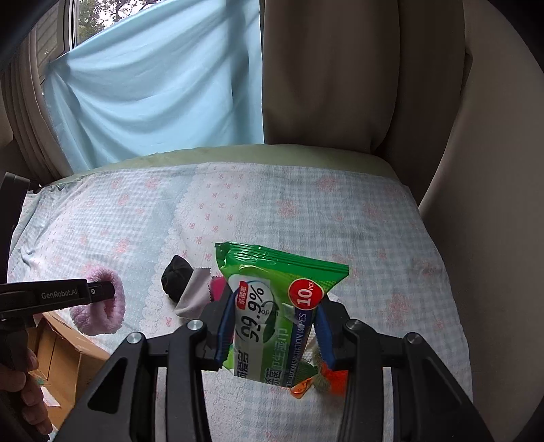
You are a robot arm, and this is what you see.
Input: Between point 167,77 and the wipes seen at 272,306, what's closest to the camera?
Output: the wipes seen at 272,306
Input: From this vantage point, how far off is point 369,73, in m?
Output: ~0.364 m
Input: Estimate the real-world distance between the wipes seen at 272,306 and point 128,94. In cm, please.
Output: ~102.2 cm
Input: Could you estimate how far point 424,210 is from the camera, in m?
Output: ~0.578 m
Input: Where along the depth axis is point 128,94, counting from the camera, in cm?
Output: ~59.2 cm
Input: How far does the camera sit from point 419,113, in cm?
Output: ~40.7 cm
